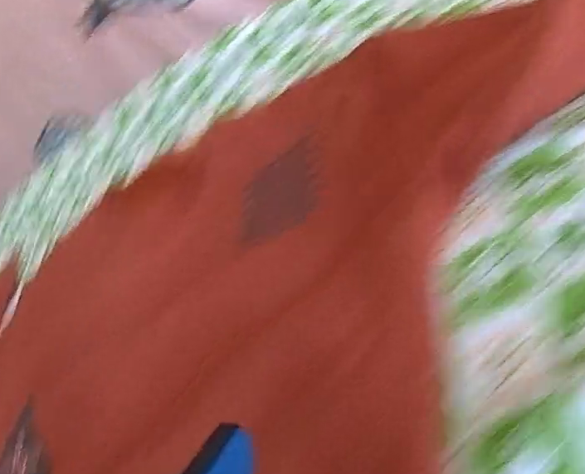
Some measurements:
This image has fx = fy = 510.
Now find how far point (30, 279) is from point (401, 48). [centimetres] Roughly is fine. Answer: 49 cm
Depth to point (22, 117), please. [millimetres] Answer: 669 mm
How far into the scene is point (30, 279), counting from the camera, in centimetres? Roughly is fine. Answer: 56 cm
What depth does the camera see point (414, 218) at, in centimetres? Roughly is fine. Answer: 24 cm
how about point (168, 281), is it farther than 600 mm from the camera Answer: No
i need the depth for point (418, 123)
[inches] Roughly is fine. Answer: 12 in
